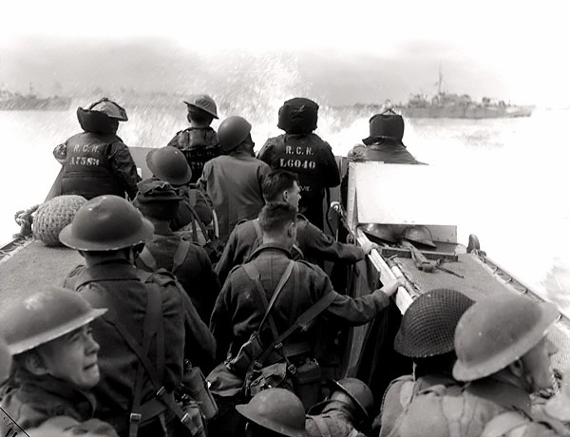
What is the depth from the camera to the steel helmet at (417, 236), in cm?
469.9
